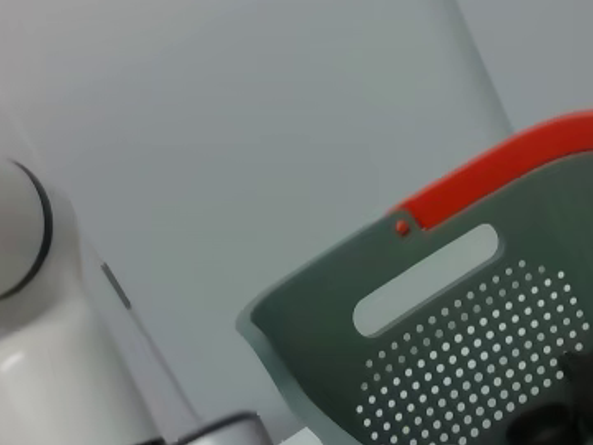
* **more remote of the bin at (494, 358) and the point at (37, 17):** the point at (37, 17)
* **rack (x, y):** not in the image
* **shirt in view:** no
* **sensor-to-point at (269, 322) distance:** 55.8 cm
